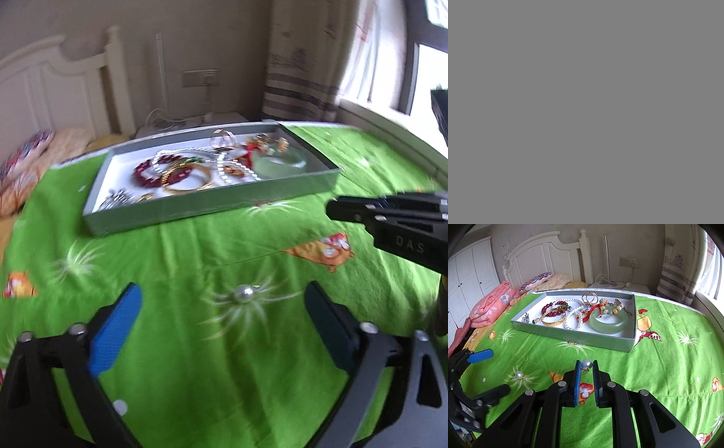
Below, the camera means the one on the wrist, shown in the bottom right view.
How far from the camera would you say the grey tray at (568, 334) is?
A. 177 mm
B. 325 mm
A
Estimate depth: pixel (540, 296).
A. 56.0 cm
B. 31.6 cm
B
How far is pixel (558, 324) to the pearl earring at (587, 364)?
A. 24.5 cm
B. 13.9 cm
B
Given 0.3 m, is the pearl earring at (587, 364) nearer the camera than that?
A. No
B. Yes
B
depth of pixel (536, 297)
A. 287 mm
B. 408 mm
B
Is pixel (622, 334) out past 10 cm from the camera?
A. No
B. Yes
B
